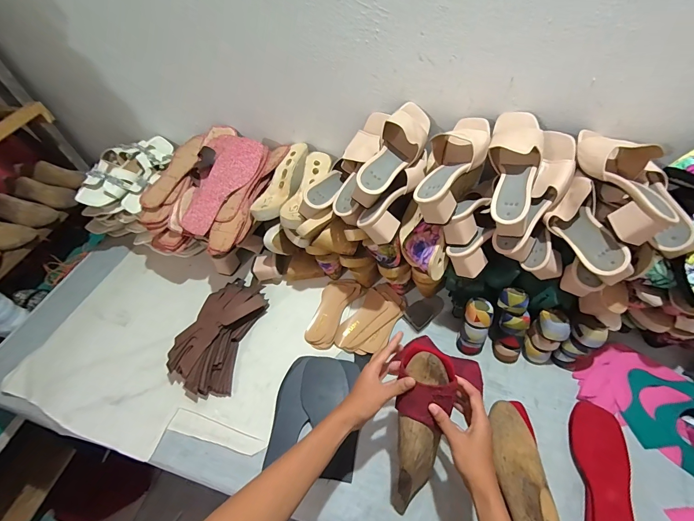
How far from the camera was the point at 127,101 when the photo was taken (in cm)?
94.8

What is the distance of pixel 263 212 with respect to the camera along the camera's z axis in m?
0.716

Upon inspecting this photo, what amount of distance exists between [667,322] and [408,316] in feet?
1.549

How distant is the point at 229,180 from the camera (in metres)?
0.786

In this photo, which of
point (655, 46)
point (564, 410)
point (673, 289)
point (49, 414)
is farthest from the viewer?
point (49, 414)

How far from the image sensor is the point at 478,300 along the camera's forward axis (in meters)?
0.677

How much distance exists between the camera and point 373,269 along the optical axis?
78.0 cm

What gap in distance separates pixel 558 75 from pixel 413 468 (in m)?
0.662

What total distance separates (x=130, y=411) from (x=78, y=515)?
0.891m

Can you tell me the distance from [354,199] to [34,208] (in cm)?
97.8

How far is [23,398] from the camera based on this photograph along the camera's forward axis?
0.725 m

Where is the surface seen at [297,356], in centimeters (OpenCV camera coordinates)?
(-10.4, 20.5, 72.6)

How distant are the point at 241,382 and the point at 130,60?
0.838 metres

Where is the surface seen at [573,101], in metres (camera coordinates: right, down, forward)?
(0.395, -0.276, 0.568)

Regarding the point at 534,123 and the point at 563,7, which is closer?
the point at 563,7

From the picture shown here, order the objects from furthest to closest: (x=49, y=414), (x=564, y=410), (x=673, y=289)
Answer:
1. (x=49, y=414)
2. (x=564, y=410)
3. (x=673, y=289)

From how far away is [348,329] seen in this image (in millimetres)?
747

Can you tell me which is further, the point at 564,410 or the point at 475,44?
the point at 564,410

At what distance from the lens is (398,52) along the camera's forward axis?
23.39 inches

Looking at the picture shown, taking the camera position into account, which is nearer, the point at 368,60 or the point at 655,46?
the point at 655,46

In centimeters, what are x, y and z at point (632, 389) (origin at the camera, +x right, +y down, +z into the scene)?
(53.7, 24.1, 61.4)

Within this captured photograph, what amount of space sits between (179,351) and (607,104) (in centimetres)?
92.2

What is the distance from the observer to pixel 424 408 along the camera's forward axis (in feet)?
1.605
